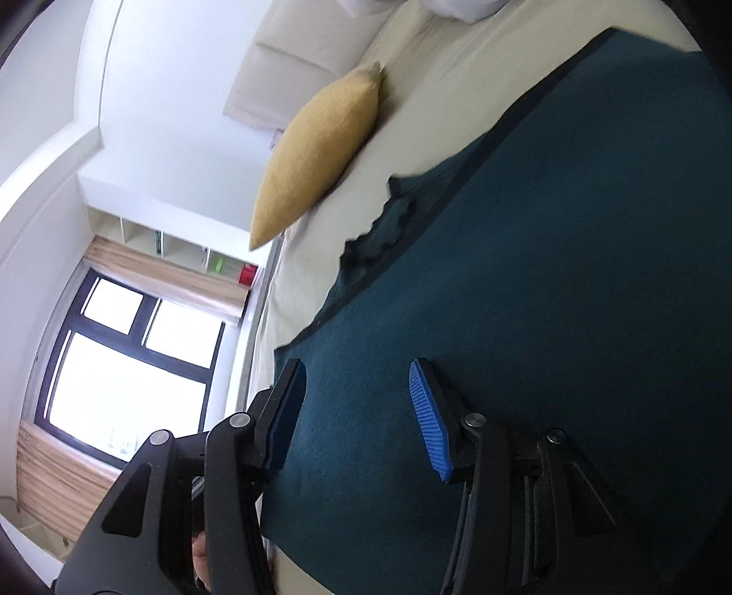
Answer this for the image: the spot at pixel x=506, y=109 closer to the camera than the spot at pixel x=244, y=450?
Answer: no
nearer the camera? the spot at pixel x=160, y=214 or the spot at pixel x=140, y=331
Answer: spot at pixel x=160, y=214
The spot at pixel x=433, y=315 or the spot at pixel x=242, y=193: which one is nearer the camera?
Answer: spot at pixel x=433, y=315
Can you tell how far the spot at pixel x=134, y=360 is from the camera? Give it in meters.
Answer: 2.00
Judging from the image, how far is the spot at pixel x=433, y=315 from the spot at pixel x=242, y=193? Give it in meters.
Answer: 2.20
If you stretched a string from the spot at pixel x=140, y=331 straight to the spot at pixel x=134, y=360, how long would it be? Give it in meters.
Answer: 0.30
